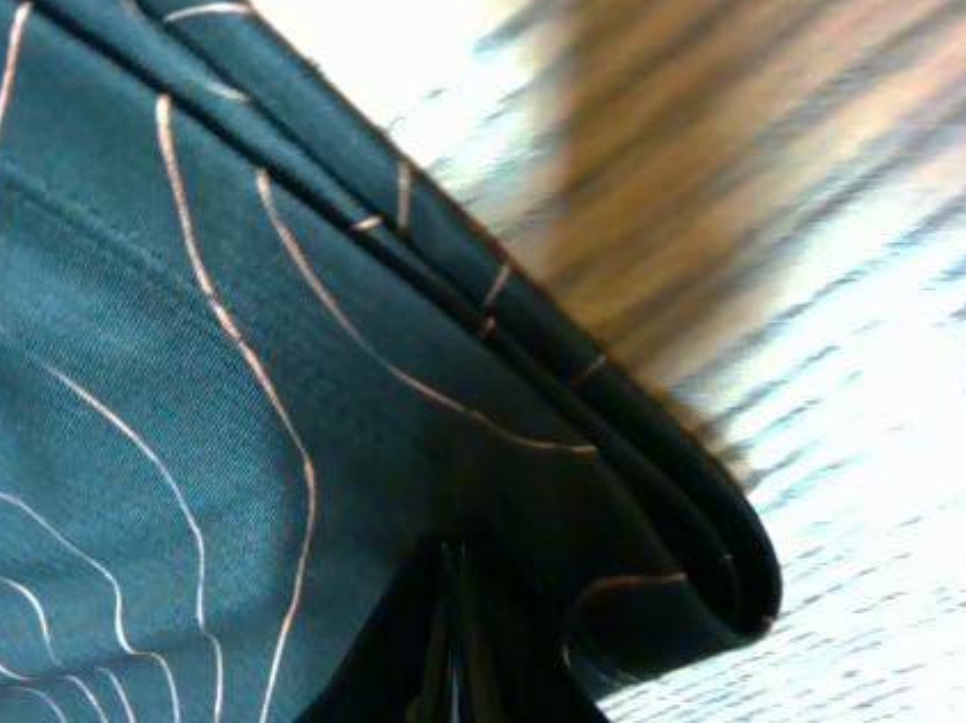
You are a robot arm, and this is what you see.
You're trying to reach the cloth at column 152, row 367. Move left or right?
Left, judging by the image.
